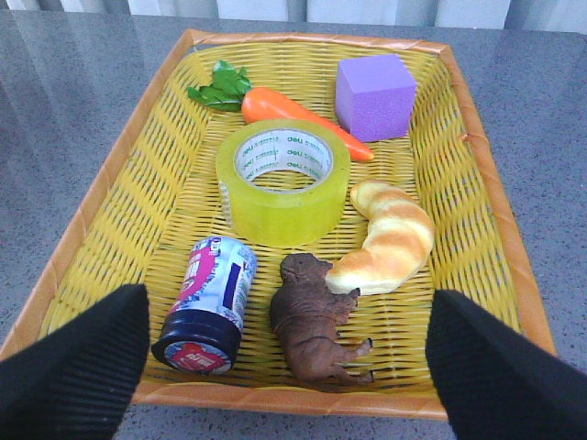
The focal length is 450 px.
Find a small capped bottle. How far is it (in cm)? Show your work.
Position in the image: (208, 303)
Endpoints: (186, 370), (240, 241)
Span in the image = √((240 − 186)² + (370 − 241)²) = 140 px
True span ≈ 8.7 cm
Distance from the camera = focal length × true span ÷ span in the image = 450 × 8.7 ÷ 140 = 28.0 cm
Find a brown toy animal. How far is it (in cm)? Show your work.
Position in the image: (316, 316)
Endpoints: (315, 257), (324, 381)
Span in the image = √((324 − 315)² + (381 − 257)²) = 124 px
True span ≈ 8.1 cm
Distance from the camera = focal length × true span ÷ span in the image = 450 × 8.1 ÷ 124 = 29.4 cm
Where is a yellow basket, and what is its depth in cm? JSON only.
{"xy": [109, 174], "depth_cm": 32.3}
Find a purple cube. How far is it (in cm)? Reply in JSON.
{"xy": [374, 95], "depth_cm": 41.3}
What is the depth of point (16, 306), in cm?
33.3
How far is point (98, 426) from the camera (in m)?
0.089
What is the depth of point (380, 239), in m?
0.322
